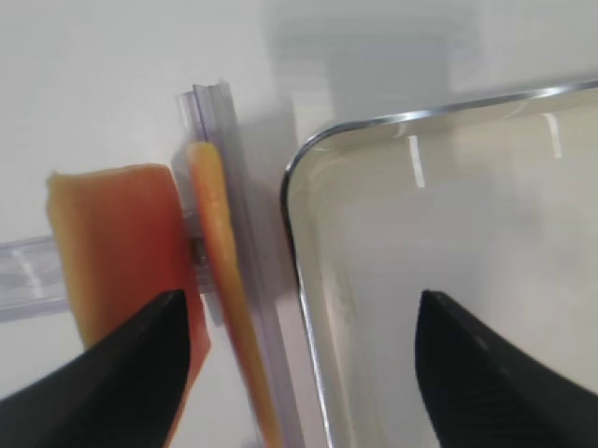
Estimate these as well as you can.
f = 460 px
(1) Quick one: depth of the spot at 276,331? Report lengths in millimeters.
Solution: 211 mm.
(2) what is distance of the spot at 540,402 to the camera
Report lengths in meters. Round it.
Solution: 0.07 m or so.
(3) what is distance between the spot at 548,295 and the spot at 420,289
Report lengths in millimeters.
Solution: About 57 mm, straight-line.
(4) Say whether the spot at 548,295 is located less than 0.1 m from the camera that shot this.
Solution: No
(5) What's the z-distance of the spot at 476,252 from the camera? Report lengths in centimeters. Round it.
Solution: The camera is 21 cm from the spot at 476,252.
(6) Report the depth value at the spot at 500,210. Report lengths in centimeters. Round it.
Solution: I'd say 20 cm.
